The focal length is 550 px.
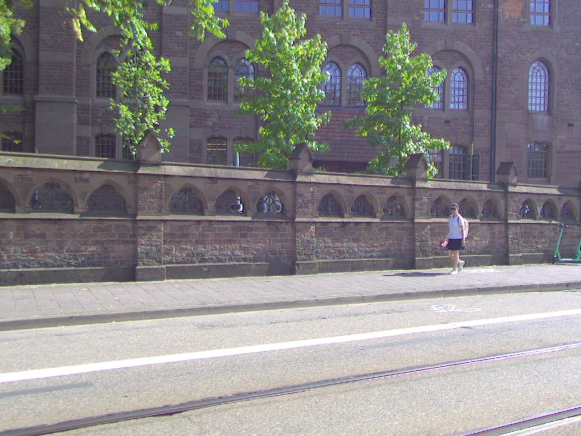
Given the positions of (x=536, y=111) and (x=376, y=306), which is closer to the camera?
(x=376, y=306)

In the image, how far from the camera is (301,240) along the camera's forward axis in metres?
12.2

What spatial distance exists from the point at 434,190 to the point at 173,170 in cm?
713

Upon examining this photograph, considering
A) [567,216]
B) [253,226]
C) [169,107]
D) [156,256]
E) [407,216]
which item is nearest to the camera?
[156,256]

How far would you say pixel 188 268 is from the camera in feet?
36.0

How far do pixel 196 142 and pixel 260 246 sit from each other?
1362 cm

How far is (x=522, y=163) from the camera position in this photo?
84.7 feet

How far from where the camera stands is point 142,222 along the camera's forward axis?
413 inches

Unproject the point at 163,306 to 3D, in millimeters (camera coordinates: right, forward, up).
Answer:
(-1925, 8230, -1277)

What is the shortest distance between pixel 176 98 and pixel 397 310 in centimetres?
1812

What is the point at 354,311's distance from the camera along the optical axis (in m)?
8.37

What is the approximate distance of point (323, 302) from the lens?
30.3ft

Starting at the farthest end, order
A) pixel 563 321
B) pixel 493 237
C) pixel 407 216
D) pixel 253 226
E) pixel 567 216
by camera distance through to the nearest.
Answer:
pixel 567 216 > pixel 493 237 > pixel 407 216 > pixel 253 226 > pixel 563 321

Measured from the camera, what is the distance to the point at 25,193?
9.58m

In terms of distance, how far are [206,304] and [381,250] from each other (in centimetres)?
623

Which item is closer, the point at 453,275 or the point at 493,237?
the point at 453,275

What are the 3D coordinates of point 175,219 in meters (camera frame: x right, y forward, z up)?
(-2.30, 10.87, -0.03)

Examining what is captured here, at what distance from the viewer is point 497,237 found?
15.6 meters

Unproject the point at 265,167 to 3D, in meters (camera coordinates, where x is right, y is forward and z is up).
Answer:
(-0.55, 12.08, 1.09)

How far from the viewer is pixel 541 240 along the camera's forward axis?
16.6 m

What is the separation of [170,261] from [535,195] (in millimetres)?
11405

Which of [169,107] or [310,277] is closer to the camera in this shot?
[310,277]

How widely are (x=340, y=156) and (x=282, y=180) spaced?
12224 millimetres
